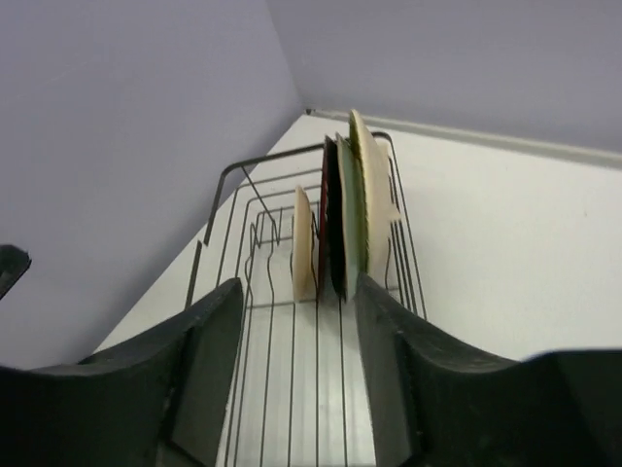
- range to the point at x=450, y=188: 22in
- farther of the point at x=417, y=139 and the point at x=447, y=43: the point at x=417, y=139
- the point at x=581, y=253 camera distance: 17in
- viewer distance to the point at x=253, y=173: 28in
- lens-to-point at x=289, y=255 distance: 22in
- the point at x=86, y=120 camera distance: 19in
